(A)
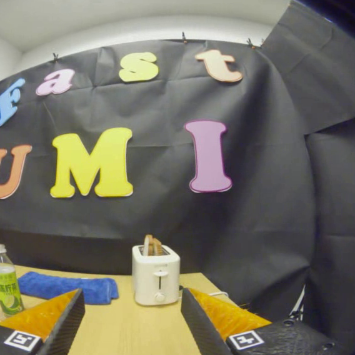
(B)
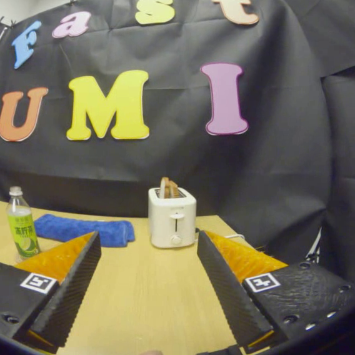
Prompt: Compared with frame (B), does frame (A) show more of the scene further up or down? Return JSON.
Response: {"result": "up"}

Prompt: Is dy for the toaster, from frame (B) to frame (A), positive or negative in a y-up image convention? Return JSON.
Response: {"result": "negative"}

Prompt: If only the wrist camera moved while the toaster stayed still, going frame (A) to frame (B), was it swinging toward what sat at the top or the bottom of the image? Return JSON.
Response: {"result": "the bottom"}

